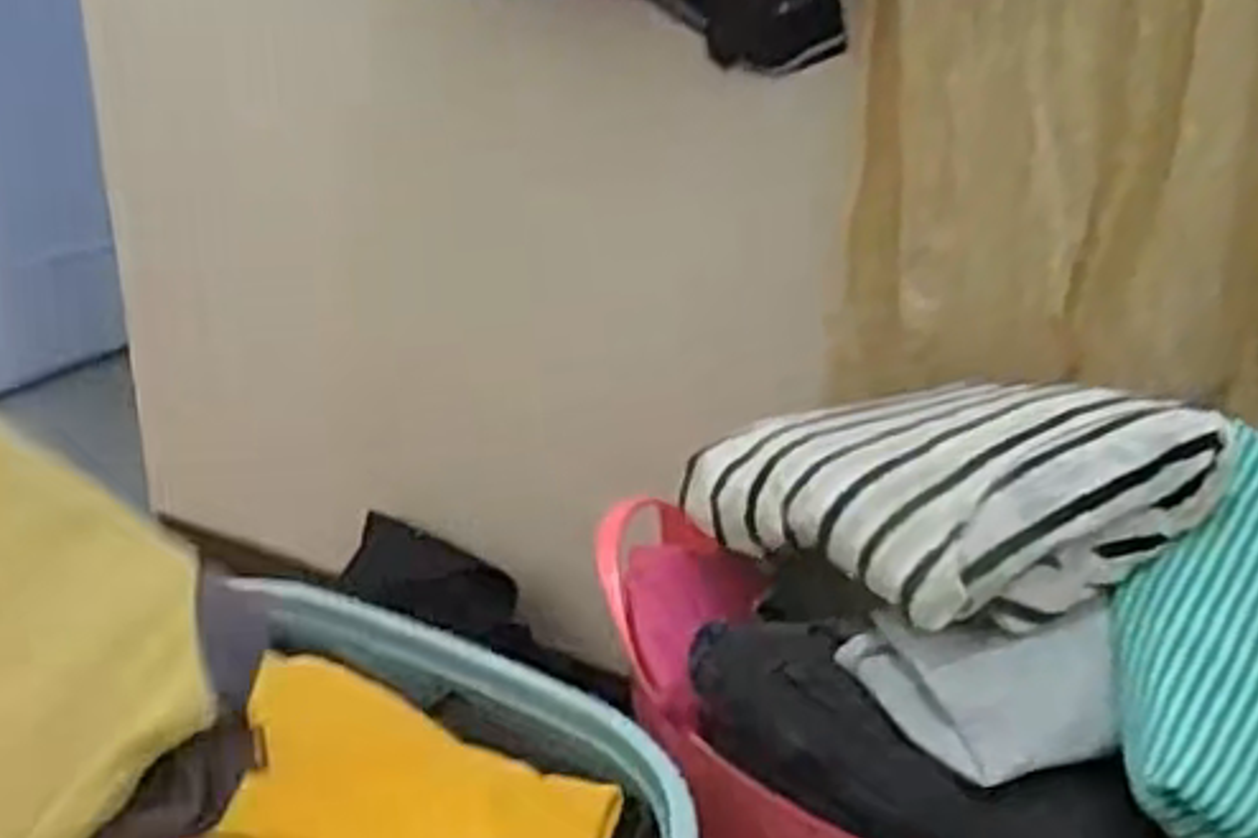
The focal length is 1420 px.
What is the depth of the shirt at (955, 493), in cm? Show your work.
Opposite edges: (678, 500), (1217, 500)
Real size ≈ 28.9 cm
Size in the image = 1217 - 678 = 539 px
Depth = focal length × real size / size in the image = 1420 × 28.9 / 539 = 76.1 cm
